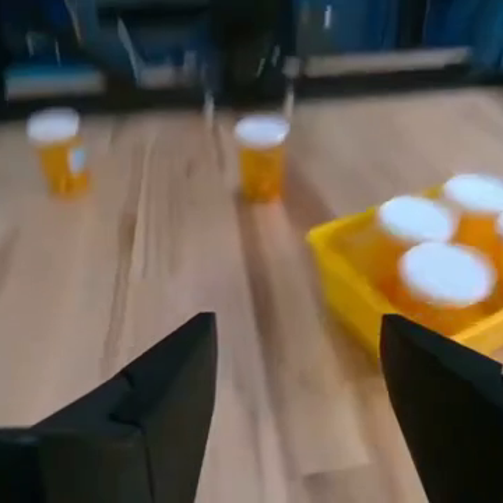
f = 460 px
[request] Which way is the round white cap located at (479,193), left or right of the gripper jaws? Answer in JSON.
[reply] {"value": "right"}
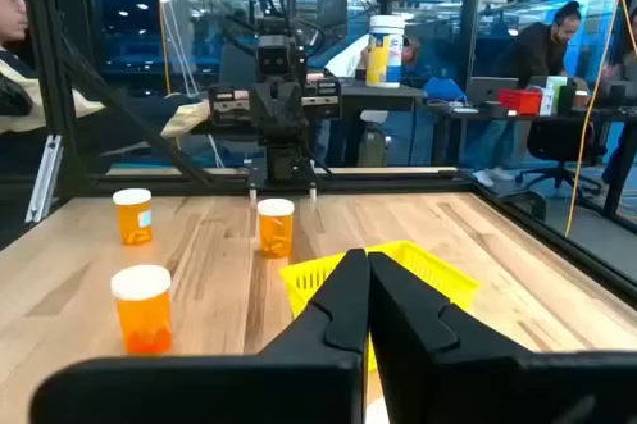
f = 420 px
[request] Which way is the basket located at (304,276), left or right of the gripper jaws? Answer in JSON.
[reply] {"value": "left"}
